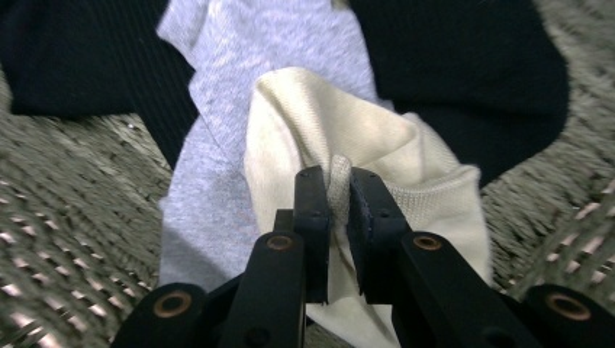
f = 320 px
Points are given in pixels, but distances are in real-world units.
The straight-line distance between pixel (412, 38) and pixel (261, 199) is 0.094 m.
Along the camera's viewing axis, pixel (538, 232) is 0.147 m out.
The picture puts pixel (472, 126) at a depth of 0.139 m.
The distance between the lens and pixel (261, 199) is 0.110 m.
Comparing how far pixel (412, 38) and pixel (279, 251) are from the camera, the nearer is pixel (279, 251).
In camera coordinates, pixel (86, 77) has a depth of 0.141 m.
The depth of pixel (166, 170) is 0.155 m.
The vector from pixel (538, 232) to pixel (279, 251) has a length of 0.140 m.
